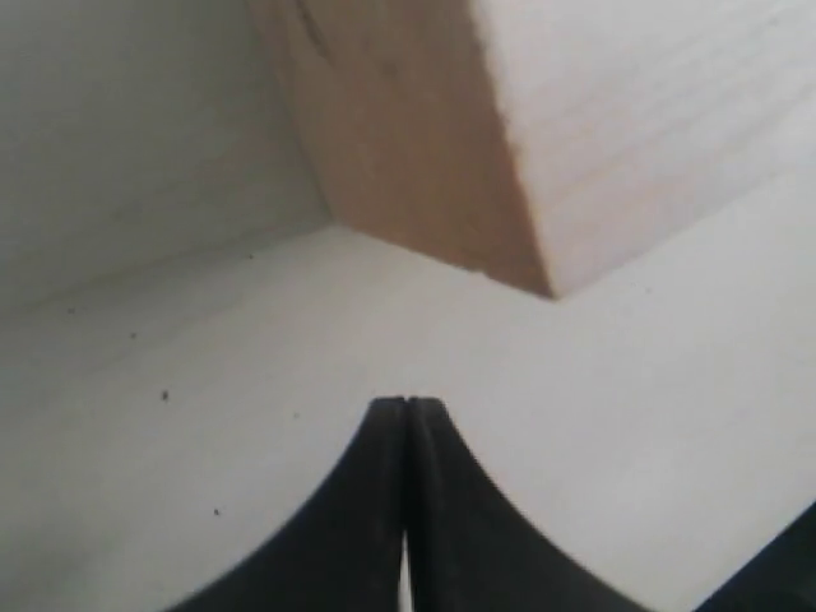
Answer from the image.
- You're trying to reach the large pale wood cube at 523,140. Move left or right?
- Right.
